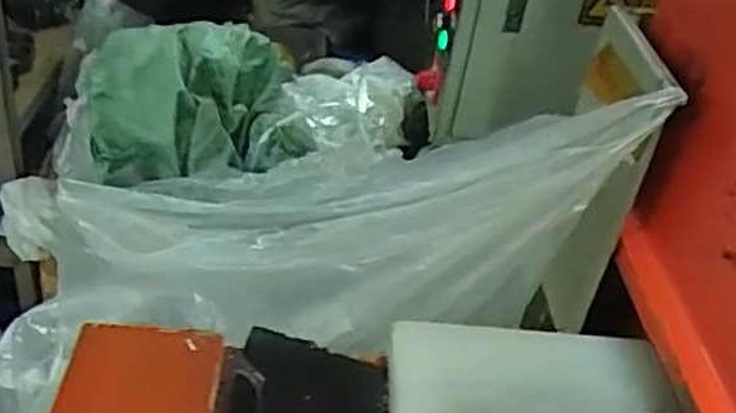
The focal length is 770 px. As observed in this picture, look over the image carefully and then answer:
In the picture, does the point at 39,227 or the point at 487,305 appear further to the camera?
the point at 39,227

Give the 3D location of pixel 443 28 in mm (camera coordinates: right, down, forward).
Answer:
(109, -257, 1115)

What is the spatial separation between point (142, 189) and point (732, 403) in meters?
0.613

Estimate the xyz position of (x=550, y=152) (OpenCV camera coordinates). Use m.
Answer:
(0.143, -0.043, 0.607)

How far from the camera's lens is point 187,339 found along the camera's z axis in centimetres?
60.5

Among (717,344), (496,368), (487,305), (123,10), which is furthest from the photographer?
(123,10)

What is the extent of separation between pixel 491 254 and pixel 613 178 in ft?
0.379

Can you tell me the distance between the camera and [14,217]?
110.7 centimetres

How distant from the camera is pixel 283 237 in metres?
0.719

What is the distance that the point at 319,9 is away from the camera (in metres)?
2.590

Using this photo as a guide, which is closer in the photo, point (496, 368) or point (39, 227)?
point (496, 368)

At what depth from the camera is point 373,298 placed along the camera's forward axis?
2.104 feet

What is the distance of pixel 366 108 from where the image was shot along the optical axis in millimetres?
1336

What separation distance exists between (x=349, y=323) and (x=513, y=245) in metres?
0.150

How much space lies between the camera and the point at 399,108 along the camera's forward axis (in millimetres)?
1472

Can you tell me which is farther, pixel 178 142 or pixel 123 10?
pixel 123 10

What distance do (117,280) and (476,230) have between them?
1.433 ft

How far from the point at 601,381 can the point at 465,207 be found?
0.175 metres

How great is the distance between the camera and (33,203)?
1162 millimetres

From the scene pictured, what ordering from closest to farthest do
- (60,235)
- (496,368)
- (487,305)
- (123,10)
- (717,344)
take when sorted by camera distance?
(717,344)
(496,368)
(487,305)
(60,235)
(123,10)

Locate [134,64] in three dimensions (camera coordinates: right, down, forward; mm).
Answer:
(-348, -212, 1160)

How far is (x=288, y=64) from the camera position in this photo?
135.5 centimetres

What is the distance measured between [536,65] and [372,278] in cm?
61.4
